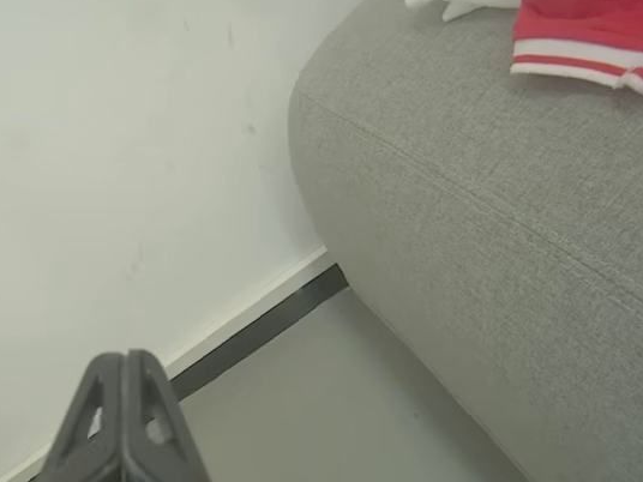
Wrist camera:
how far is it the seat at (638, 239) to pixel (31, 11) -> 48.5 cm.
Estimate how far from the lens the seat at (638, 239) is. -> 25.6 cm.
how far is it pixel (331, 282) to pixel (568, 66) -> 48.2 cm.
